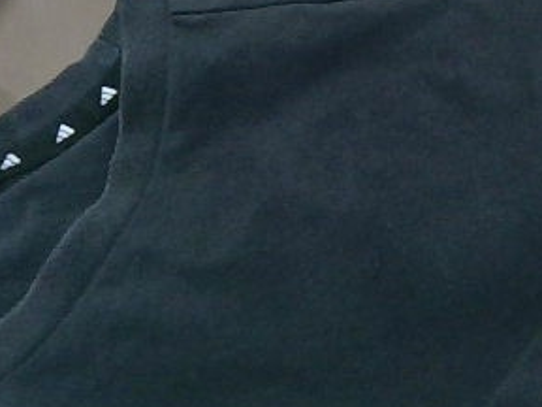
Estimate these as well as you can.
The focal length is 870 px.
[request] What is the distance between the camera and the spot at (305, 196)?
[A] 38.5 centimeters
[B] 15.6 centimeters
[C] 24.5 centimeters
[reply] [C] 24.5 centimeters
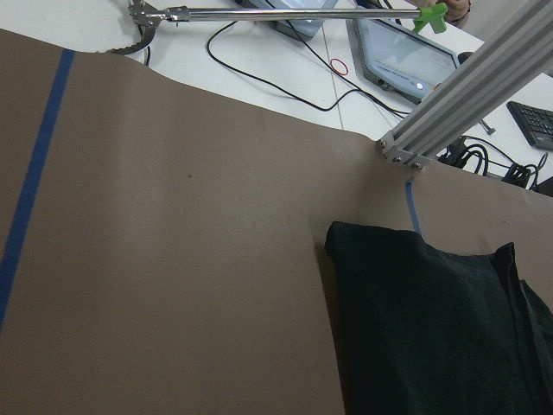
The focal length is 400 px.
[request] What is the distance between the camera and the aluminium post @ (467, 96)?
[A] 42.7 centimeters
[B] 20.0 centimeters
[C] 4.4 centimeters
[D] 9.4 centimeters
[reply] [A] 42.7 centimeters
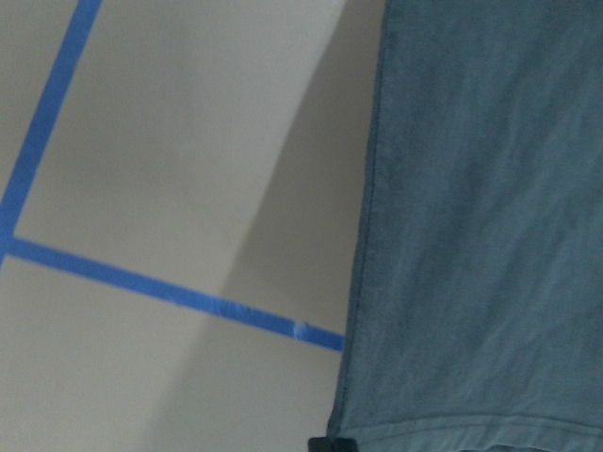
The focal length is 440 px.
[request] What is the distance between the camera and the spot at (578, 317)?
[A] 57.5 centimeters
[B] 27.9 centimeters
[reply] [B] 27.9 centimeters
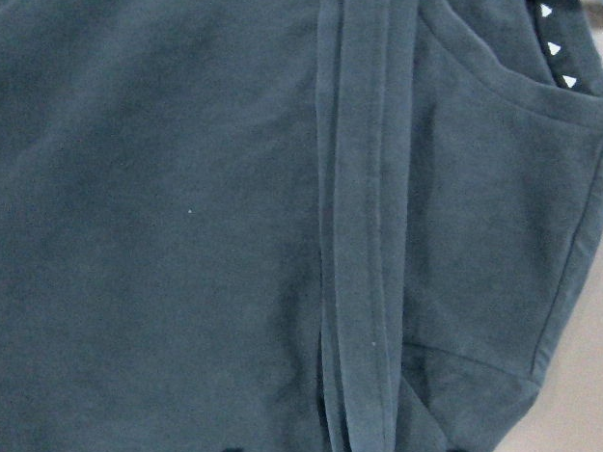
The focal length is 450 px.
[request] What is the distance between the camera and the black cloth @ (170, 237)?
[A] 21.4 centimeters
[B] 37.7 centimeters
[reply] [A] 21.4 centimeters
